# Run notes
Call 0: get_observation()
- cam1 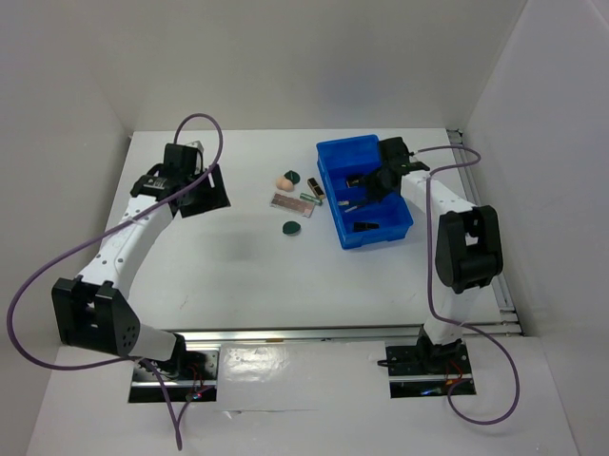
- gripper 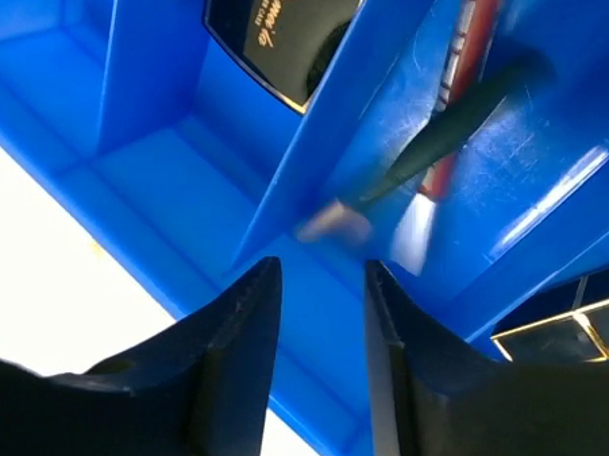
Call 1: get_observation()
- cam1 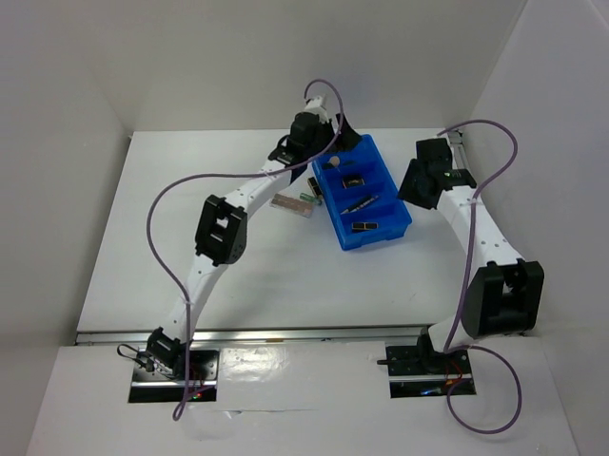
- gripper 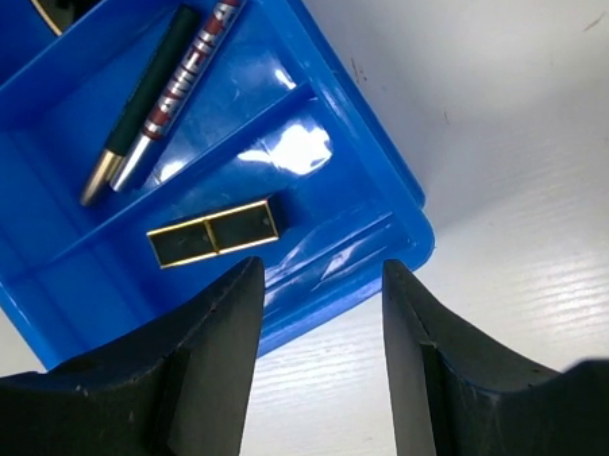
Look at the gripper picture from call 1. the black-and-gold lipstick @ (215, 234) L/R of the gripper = Left.
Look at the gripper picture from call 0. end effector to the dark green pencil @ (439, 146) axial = 6 centimeters.
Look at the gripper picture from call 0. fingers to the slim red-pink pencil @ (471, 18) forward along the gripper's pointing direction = 7 centimeters.
